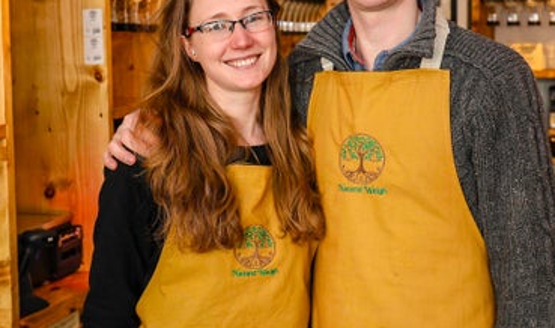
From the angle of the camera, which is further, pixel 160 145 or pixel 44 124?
pixel 44 124

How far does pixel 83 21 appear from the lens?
2.99 m

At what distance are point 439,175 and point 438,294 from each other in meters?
0.22

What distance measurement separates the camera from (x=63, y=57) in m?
3.04

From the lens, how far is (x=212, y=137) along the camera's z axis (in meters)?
1.72

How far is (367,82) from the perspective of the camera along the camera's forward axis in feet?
5.80

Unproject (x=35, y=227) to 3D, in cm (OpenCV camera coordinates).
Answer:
(-72, 19, 277)

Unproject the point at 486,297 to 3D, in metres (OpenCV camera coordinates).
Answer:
(0.40, 0.25, 1.72)

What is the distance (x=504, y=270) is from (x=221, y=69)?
0.64 meters

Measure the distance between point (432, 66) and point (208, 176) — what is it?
1.55ft

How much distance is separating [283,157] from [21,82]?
1.63 meters

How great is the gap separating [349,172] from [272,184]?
15 cm

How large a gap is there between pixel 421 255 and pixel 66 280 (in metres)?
1.60

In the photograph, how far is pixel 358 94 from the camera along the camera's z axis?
177 centimetres

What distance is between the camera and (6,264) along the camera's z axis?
2.31m

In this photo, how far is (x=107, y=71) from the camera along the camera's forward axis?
3.00 metres

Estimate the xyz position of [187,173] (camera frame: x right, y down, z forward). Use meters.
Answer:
(-0.16, 0.02, 1.65)

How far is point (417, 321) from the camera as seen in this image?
1.71m

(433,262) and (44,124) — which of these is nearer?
(433,262)

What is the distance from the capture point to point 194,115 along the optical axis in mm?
1733
